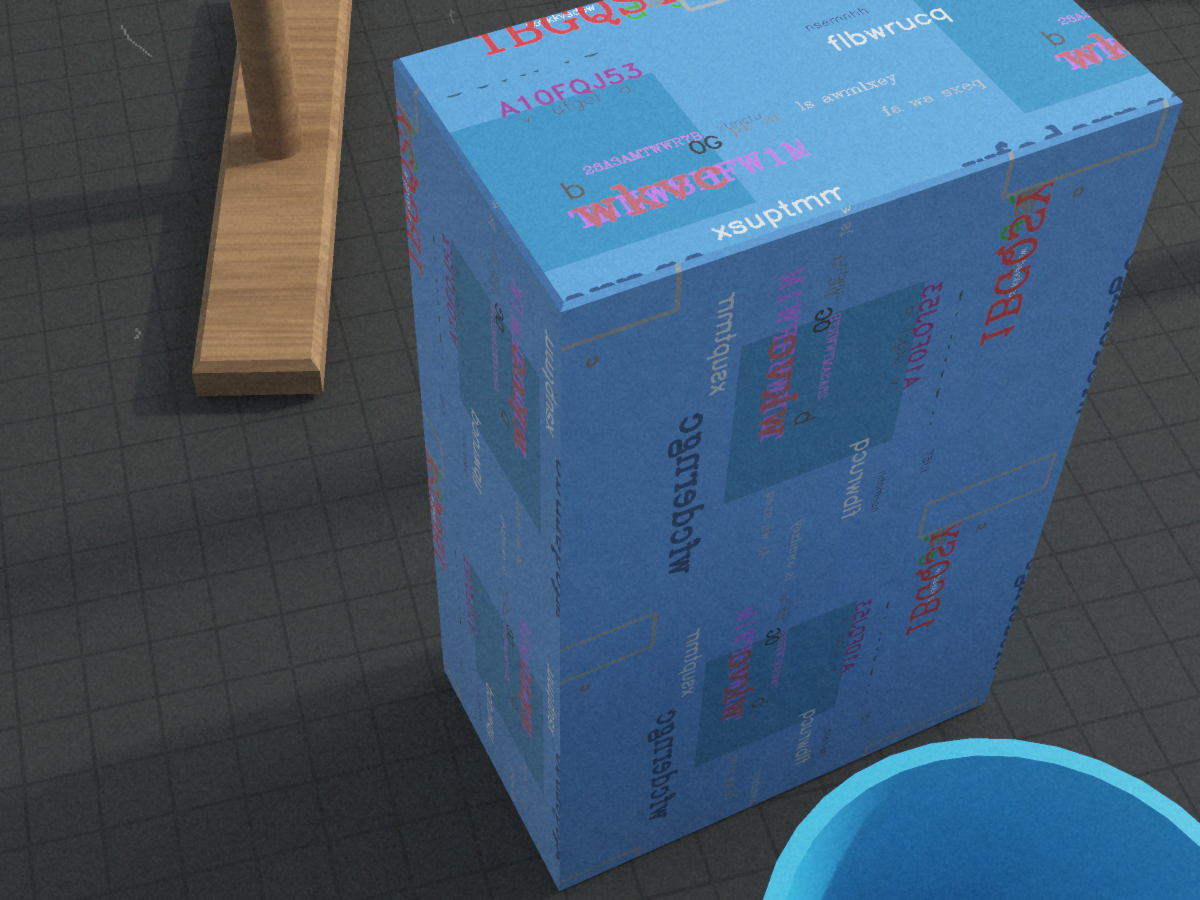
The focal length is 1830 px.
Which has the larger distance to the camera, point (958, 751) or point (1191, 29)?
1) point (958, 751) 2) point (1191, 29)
2) point (1191, 29)
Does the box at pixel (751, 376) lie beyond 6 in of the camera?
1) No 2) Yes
2) Yes
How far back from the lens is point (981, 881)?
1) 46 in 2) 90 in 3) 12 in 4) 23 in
3) 12 in
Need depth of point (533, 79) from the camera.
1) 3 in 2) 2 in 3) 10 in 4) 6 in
3) 10 in
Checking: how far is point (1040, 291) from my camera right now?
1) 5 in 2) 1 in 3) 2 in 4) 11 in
4) 11 in
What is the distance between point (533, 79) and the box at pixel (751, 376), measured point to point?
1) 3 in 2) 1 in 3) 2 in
3) 2 in
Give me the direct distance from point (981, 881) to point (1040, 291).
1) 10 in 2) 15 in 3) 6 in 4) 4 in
4) 4 in
